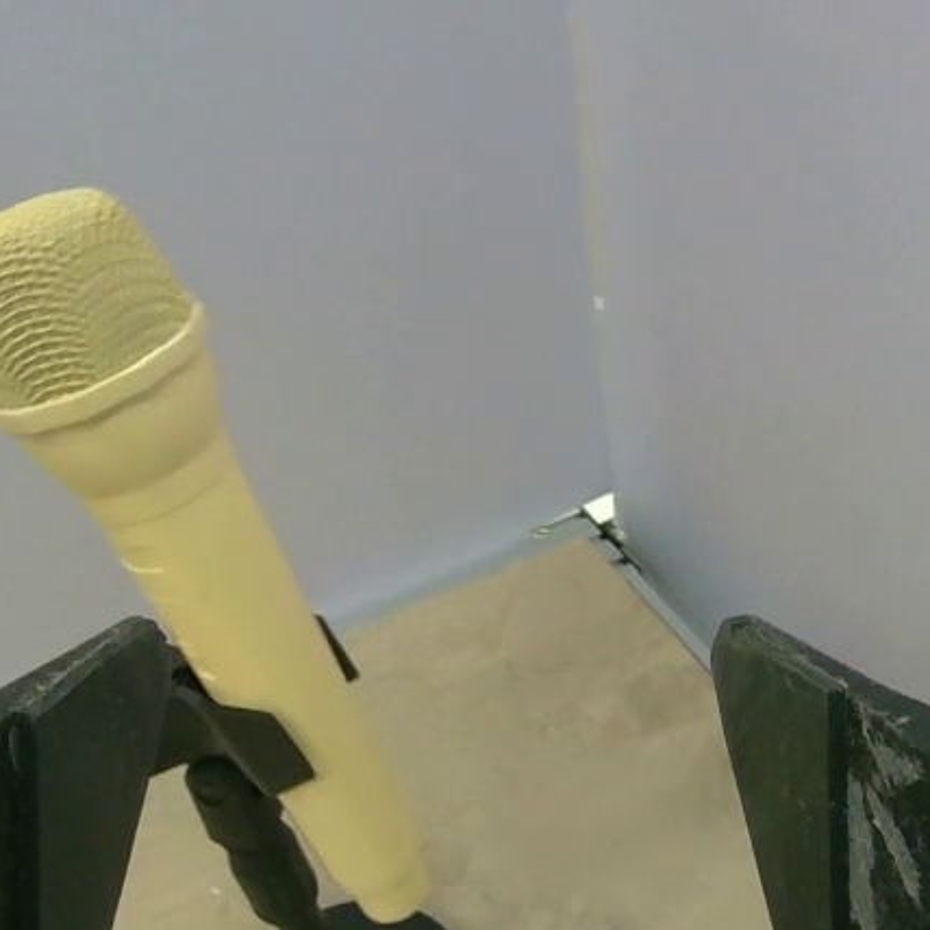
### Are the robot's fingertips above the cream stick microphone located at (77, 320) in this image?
no

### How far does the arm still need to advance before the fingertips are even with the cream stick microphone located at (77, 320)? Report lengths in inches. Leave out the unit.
2.5

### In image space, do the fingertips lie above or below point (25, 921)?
above

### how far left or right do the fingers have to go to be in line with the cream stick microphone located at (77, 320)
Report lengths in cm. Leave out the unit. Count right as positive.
-6.9

